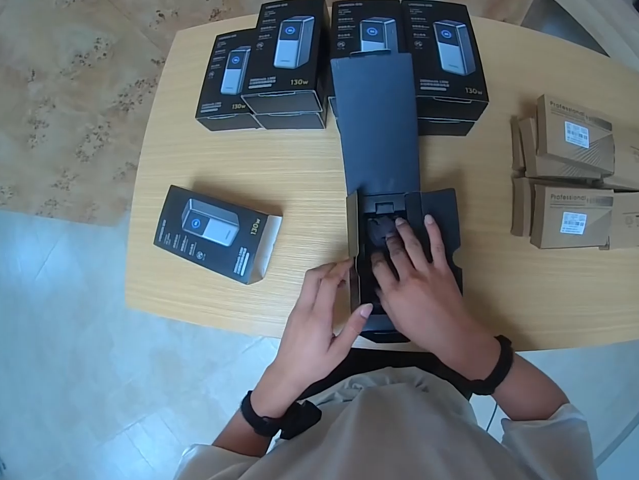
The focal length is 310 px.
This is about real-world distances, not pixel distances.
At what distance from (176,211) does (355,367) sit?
0.382 meters

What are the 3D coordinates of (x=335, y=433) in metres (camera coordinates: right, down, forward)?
(0.019, 0.246, 0.343)

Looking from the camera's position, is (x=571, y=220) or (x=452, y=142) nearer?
(x=571, y=220)

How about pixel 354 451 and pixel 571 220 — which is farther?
pixel 571 220

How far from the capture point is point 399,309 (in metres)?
0.341

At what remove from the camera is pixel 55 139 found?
29.20 inches

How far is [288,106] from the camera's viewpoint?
416 millimetres

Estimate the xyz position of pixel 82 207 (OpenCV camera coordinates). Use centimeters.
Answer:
(-105.6, -14.1, 109.5)

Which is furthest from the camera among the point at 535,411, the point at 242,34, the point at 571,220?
the point at 242,34

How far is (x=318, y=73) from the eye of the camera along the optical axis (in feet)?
1.200

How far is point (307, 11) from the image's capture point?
36.6cm

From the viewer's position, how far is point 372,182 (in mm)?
395

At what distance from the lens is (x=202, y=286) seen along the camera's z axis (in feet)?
1.635

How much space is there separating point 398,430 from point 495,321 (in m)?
0.220

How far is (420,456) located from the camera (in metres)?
0.268

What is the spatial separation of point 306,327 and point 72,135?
3.507 ft

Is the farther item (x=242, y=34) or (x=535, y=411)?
(x=242, y=34)

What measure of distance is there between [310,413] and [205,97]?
50.3cm

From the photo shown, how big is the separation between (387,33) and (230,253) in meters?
0.374

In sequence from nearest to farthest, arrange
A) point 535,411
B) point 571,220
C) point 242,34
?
point 535,411 → point 571,220 → point 242,34

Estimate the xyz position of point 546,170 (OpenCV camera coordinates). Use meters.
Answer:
(0.323, -0.099, 0.352)

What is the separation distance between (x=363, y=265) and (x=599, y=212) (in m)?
0.362

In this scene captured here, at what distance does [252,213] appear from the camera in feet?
1.403
